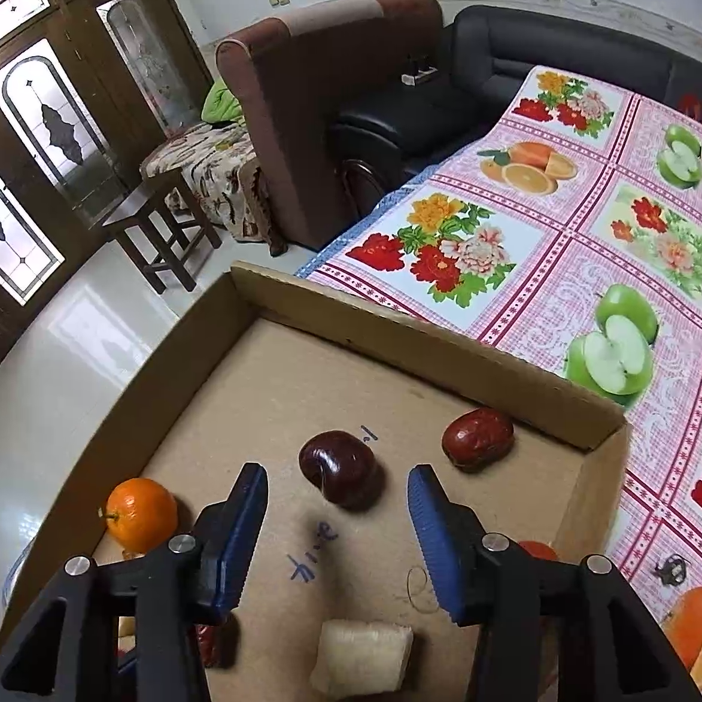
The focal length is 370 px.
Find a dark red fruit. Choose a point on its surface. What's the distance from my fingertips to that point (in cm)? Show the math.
Where the fingertips would meet: at (338, 479), depth ≈ 12.9 cm
Dark red fruit: at (339, 469), depth ≈ 13.3 cm
Ahead = object depth - fingertip depth = 13.3 - 12.9 = 0.4 cm
Right of the fingertips ≈ 0.0 cm
Down from the fingertips ≈ -0.3 cm
Distance = sqrt(ahead^2 + right^2 + down^2) = sqrt(0.4^2 + 0.0^2 + (-0.3)^2) = 0.5 cm
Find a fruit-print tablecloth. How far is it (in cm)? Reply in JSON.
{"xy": [625, 254], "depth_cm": 17.3}
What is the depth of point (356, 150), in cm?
103.1
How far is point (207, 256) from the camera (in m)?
1.67
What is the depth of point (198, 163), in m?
1.45
